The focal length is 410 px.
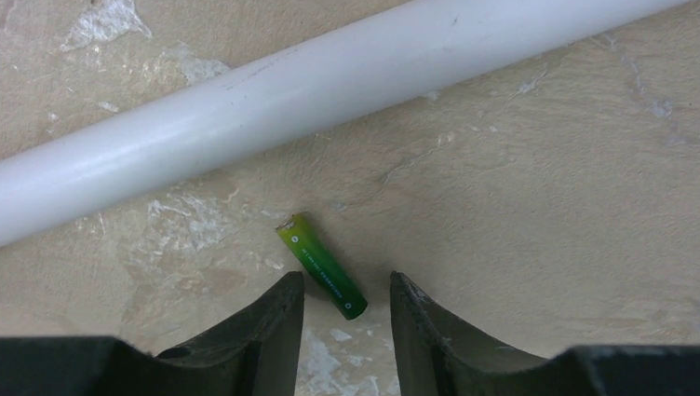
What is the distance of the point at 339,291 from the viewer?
145 millimetres

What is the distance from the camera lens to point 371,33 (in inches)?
4.29

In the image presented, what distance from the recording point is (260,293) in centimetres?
15.5

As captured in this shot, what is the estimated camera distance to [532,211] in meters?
0.144

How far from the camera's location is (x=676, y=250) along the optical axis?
146 mm

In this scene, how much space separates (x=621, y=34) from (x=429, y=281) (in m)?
0.104

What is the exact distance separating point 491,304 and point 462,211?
0.130 feet

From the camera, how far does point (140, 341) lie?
0.162m

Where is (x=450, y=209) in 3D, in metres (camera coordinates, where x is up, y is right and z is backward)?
(-0.004, 0.036, -0.145)

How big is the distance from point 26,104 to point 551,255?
0.638 ft

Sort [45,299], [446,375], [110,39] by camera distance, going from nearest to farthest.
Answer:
[446,375] < [110,39] < [45,299]

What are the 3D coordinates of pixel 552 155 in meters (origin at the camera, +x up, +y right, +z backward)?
(0.015, 0.070, -0.139)

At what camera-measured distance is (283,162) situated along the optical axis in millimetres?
142

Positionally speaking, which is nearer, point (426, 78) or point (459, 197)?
point (426, 78)

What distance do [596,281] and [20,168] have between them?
199 millimetres

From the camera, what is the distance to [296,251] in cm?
14.1

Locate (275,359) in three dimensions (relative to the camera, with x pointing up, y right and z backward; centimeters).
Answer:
(-3.5, -1.6, -8.7)

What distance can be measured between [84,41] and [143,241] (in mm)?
71

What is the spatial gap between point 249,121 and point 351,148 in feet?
0.130

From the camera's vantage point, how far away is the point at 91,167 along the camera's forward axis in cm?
11.8

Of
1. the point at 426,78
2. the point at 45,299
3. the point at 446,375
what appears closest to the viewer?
the point at 446,375

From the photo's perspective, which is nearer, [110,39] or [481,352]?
[481,352]
